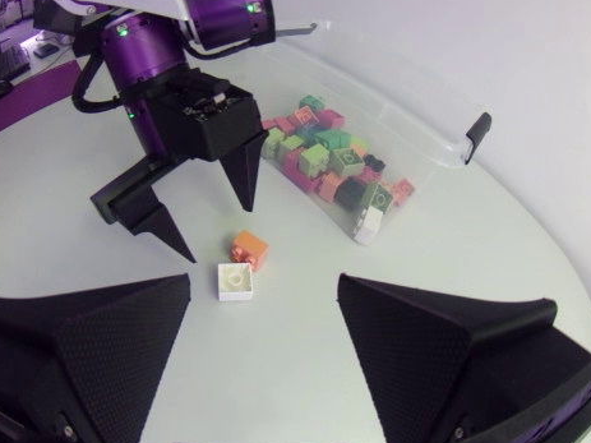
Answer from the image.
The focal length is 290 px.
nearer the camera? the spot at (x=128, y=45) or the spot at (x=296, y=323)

the spot at (x=128, y=45)

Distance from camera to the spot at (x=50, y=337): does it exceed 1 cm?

yes

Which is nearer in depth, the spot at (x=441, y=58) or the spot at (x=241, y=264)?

the spot at (x=241, y=264)

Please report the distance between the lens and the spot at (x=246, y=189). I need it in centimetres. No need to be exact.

27 cm

